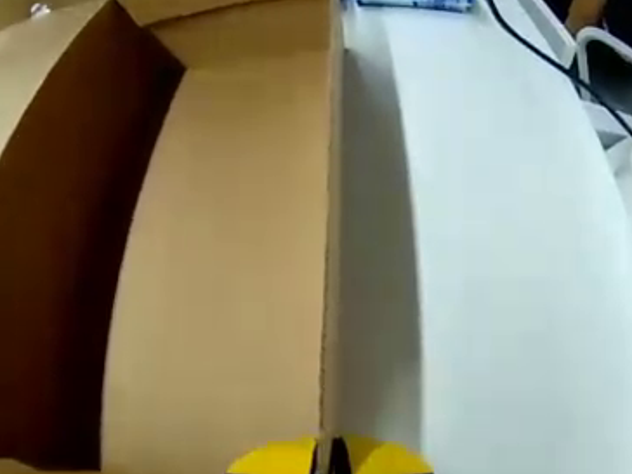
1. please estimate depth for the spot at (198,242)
Approx. 18.3cm
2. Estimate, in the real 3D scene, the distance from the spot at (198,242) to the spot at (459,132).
Approx. 15.9cm
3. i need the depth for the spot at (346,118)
Approx. 21.2cm
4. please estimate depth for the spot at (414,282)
Approx. 16.4cm
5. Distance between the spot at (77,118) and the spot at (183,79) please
Approx. 10.4cm
